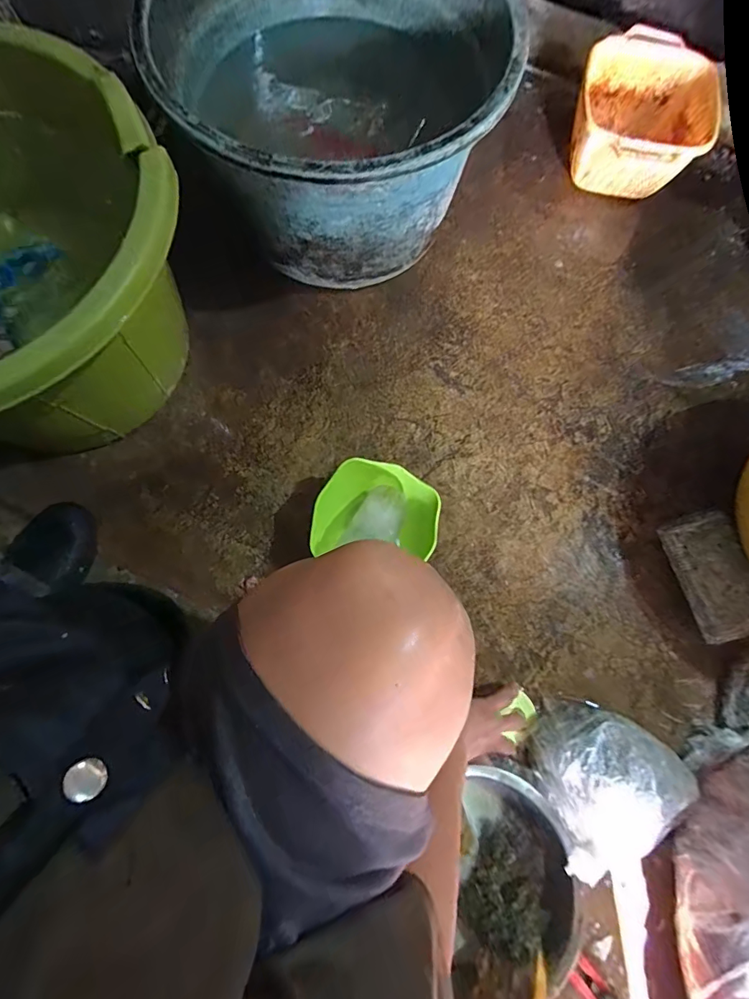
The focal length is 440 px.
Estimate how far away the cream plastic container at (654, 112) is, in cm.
77.4
